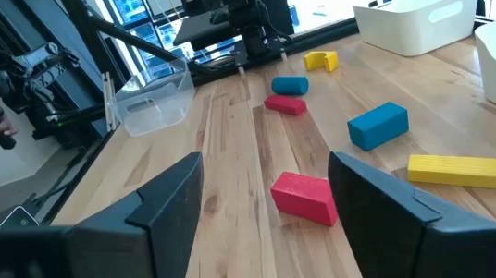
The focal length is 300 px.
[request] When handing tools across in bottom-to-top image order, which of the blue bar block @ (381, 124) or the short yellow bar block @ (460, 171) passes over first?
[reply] The short yellow bar block
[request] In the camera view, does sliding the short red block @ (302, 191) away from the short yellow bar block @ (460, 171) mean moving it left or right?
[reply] Left
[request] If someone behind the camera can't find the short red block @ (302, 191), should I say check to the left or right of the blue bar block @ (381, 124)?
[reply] Left
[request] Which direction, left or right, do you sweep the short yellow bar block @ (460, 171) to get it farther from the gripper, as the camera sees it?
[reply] Right
